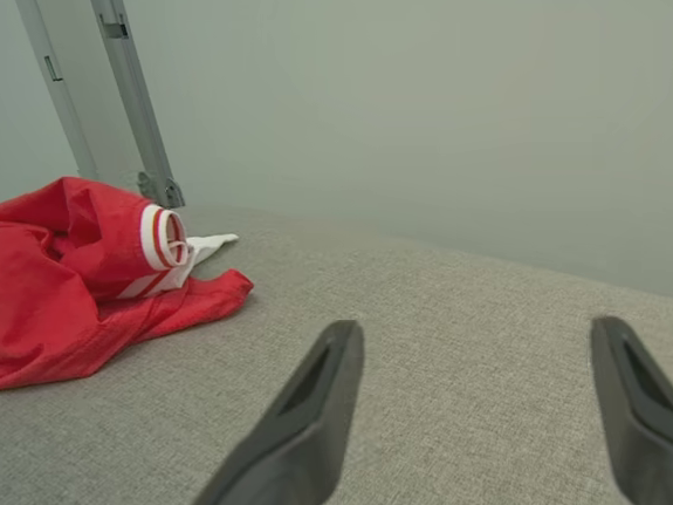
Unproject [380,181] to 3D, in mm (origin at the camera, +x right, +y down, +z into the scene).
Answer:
(60, -94, 767)

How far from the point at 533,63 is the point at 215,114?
480mm

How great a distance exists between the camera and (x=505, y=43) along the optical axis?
0.589 meters

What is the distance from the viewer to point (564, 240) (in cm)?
64.5

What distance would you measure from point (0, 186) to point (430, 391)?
2.300 ft

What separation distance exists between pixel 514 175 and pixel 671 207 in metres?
0.177

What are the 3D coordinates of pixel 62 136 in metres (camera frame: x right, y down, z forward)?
(-0.358, -0.154, 0.862)

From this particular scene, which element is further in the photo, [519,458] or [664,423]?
[519,458]

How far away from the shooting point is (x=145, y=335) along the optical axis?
14.26 inches

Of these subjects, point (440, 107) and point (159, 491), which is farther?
point (440, 107)

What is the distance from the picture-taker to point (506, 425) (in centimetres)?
25.3

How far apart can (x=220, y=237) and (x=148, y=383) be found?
17.0cm

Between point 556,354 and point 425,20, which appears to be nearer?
point 556,354

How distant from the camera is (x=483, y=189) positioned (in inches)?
26.75

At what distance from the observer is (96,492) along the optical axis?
0.870 feet

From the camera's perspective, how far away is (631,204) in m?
0.580

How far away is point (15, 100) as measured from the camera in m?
0.812
